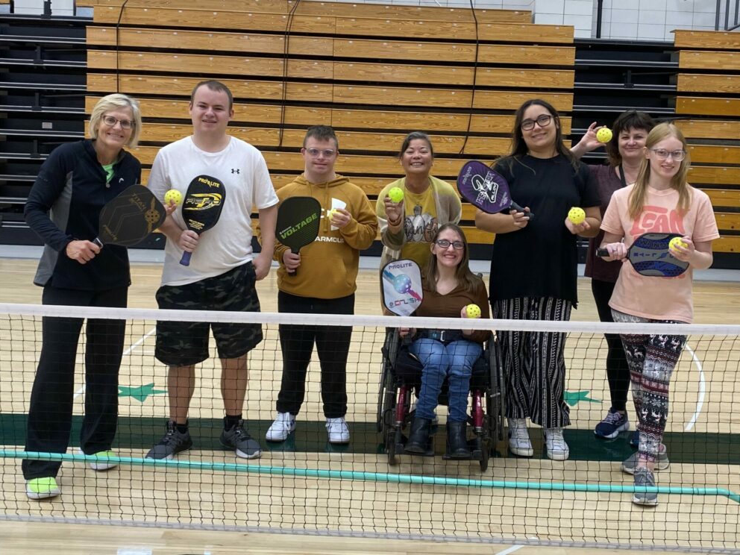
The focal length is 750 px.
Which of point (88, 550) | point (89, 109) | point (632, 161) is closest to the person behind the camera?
point (88, 550)

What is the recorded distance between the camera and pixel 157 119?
11.5 metres

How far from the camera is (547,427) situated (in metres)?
3.96

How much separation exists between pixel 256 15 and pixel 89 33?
8.22ft

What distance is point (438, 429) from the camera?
14.3ft

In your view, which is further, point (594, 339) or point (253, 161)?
point (594, 339)

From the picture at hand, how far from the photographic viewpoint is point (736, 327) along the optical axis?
10.2 feet

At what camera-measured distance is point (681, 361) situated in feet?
20.6

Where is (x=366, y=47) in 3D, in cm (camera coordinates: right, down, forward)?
(-5, -355, 1155)

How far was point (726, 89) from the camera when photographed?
11.7 meters

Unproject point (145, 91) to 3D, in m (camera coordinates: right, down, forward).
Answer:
(-3.42, -2.84, 11.44)

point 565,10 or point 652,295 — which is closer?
point 652,295

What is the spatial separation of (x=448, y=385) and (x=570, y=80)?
8.92 metres

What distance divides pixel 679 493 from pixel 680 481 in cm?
59

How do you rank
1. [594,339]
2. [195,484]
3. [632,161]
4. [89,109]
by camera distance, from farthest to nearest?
[89,109] > [594,339] > [632,161] > [195,484]

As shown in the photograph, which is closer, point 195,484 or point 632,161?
point 195,484

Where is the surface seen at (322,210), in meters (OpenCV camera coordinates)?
(-0.25, -0.35, 3.96)

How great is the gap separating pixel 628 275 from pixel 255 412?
2388 millimetres

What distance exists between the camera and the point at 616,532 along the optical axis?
317cm

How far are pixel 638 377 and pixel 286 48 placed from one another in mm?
9097

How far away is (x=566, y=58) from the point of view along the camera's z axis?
11.5 m

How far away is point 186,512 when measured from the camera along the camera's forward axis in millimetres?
3213

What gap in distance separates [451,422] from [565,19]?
980cm
